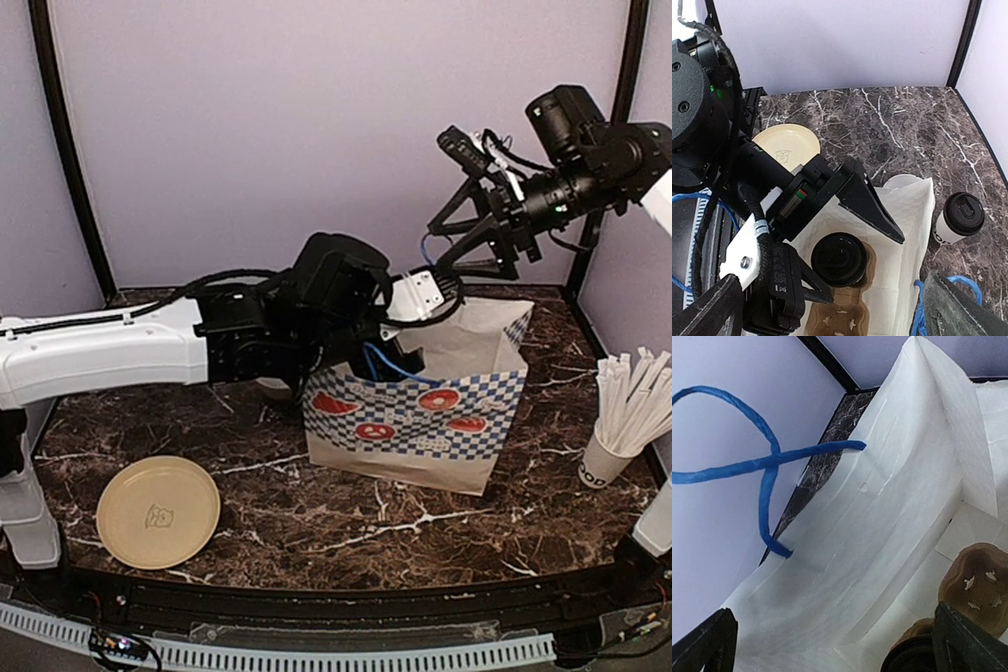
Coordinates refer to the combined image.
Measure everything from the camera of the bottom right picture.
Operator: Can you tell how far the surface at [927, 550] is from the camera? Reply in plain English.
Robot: The surface at [927, 550] sits about 33 cm away.
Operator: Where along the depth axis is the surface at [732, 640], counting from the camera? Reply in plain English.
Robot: Close to 8 cm.
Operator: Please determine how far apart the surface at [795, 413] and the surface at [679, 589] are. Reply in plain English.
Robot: 55 cm or so.
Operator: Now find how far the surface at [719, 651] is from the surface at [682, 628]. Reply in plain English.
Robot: Just about 58 cm.
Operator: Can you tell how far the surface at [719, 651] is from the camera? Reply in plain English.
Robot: About 7 cm from the camera.
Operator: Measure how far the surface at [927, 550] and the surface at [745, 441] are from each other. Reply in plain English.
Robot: They're about 47 cm apart.
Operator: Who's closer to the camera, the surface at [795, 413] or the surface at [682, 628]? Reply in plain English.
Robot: It looks like the surface at [682, 628] is nearer.
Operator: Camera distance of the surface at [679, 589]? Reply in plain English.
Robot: Depth: 46 cm.
